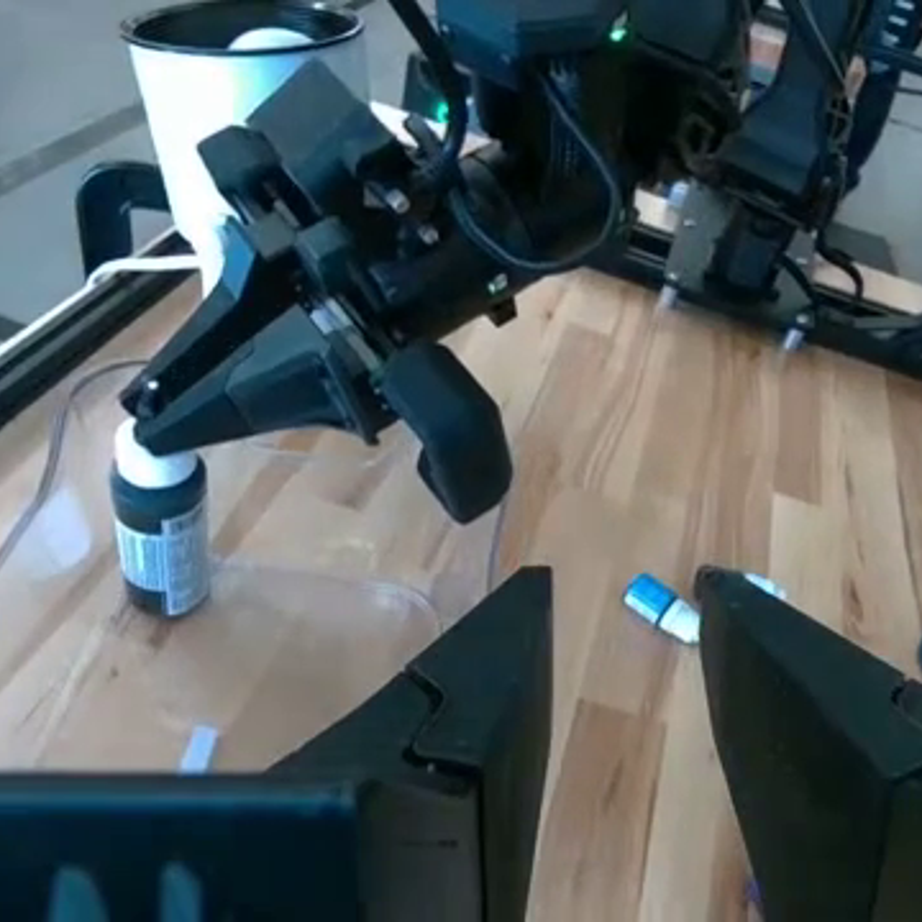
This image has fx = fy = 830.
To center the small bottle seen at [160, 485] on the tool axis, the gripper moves 0.164 meters to the left and 0.057 meters down.
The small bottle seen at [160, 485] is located 0.261 meters from the end effector's fingertips.
